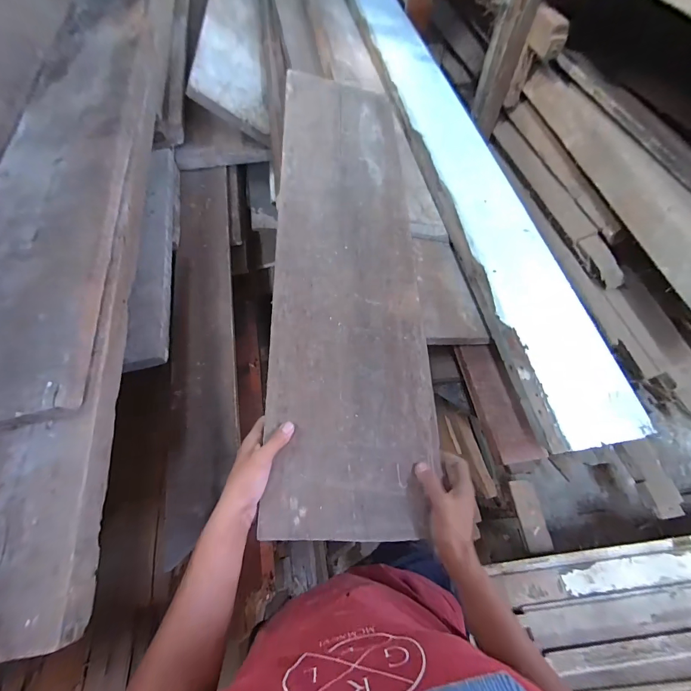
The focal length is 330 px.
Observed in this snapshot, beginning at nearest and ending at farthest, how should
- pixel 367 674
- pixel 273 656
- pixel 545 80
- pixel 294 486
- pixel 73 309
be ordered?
pixel 367 674
pixel 273 656
pixel 294 486
pixel 73 309
pixel 545 80

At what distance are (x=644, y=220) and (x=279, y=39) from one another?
1265 mm

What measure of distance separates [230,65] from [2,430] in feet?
3.646

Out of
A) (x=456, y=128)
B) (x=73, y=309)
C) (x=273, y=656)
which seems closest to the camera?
(x=273, y=656)

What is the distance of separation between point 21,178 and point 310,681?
96.9cm

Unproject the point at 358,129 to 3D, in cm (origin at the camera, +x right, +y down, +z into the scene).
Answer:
(3.4, -54.4, 84.0)

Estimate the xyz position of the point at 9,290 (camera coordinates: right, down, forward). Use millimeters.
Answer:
(-542, -88, 538)

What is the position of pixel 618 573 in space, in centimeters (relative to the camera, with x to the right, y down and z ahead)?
(104.2, 86.9, 127.2)

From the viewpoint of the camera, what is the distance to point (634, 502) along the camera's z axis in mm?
2098

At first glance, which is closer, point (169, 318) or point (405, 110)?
point (169, 318)

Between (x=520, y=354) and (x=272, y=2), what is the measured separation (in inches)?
63.45

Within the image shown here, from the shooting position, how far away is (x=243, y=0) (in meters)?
1.323

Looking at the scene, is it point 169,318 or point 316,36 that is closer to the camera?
point 169,318

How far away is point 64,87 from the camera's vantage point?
0.816 m

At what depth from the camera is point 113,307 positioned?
0.551 m

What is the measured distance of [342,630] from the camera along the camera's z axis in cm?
32.5

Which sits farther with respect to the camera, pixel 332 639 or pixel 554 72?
pixel 554 72

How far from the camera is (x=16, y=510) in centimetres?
42.7

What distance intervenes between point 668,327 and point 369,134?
3.554 ft

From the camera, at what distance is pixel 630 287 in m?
1.066

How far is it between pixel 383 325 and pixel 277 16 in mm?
1344

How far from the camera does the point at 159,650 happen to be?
349 millimetres

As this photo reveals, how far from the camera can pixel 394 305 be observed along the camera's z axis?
639mm
